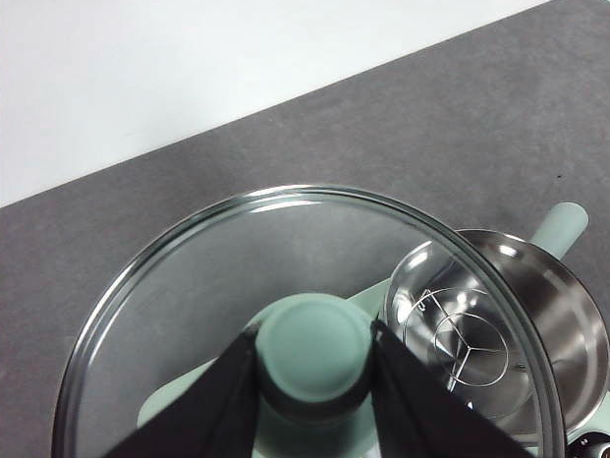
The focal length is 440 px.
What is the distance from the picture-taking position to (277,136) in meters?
0.591

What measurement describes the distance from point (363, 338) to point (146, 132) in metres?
0.511

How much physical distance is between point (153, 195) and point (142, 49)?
0.537ft

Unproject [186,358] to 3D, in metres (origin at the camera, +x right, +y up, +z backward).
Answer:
(-0.104, -0.114, -0.395)

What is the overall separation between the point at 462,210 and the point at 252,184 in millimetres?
256

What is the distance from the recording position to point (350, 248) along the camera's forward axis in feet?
1.536

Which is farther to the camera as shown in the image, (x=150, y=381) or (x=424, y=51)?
(x=424, y=51)

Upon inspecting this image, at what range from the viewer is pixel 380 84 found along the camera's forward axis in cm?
64.5

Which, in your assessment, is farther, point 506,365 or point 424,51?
point 424,51

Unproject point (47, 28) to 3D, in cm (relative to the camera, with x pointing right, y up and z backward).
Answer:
(-23.0, 18.0, -40.6)

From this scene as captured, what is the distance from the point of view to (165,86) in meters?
0.515

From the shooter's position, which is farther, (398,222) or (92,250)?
(92,250)

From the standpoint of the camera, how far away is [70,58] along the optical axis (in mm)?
438

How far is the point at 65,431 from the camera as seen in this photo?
138 mm

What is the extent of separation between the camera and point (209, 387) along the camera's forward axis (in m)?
0.088

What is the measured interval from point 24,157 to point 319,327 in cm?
50.5

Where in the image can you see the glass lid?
(289,319)

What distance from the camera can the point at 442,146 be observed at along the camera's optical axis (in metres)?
0.584
